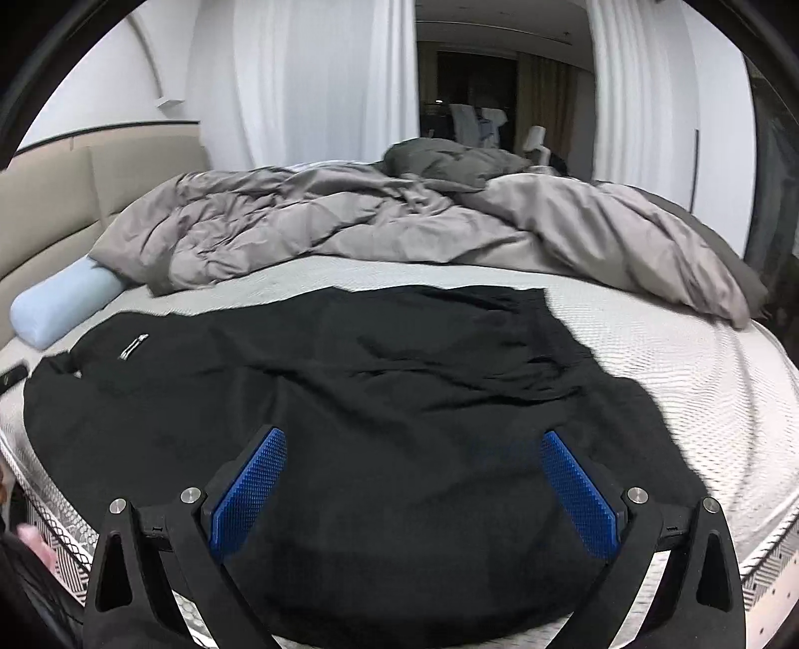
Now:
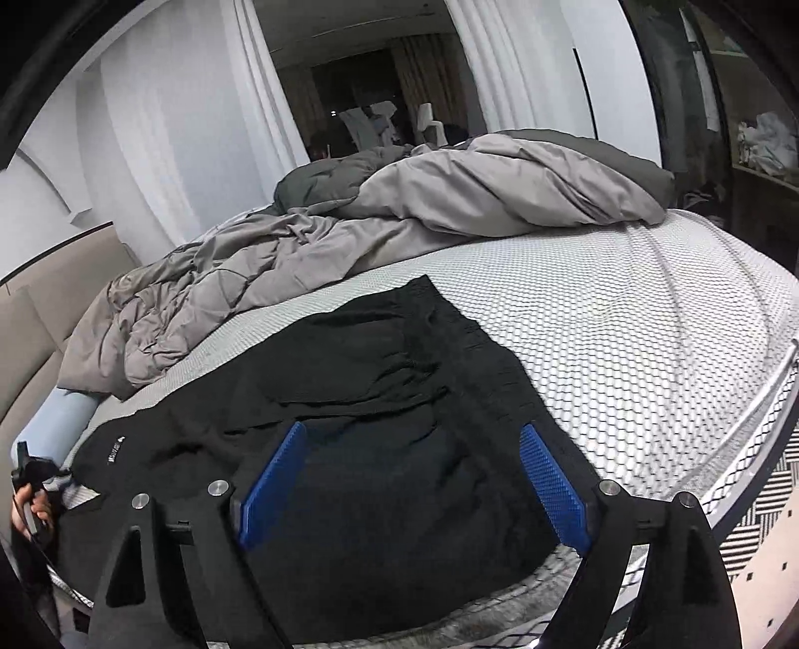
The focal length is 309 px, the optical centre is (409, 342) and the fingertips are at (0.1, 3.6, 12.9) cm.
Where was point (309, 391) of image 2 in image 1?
[409, 355]
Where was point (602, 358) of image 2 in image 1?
[692, 433]
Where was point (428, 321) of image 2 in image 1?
[546, 333]
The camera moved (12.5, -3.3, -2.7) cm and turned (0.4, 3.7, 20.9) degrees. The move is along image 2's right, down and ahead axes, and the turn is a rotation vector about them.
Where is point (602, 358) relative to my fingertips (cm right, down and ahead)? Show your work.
Same point in image 1: (692, 433)
Lens distortion: too large to triangulate
Estimated depth ≈ 25.6 cm
Right of the camera ≈ 18.8 cm
Down from the camera ≈ 1.5 cm
Offset = (right, down, depth) - fingertips = (18.8, 1.5, 25.6) - (0.1, 3.6, 12.9) = (18.7, -2.1, 12.7) cm
Between the fingers? no
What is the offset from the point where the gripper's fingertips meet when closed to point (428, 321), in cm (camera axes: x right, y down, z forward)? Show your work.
Same point in image 1: (546, 333)
Lens distortion: too large to triangulate
Estimated depth ≈ 37.0 cm
Right of the camera = (x - centre x) × depth / focal length = (428 - 409) × 37.0 / 309 = 2.3 cm
Down from the camera = (y - centre y) × depth / focal length = (321 - 342) × 37.0 / 309 = -2.5 cm
Offset = (right, down, depth) - fingertips = (2.3, -2.5, 37.0) - (0.1, 3.6, 12.9) = (2.2, -6.1, 24.1) cm
Between the fingers? no
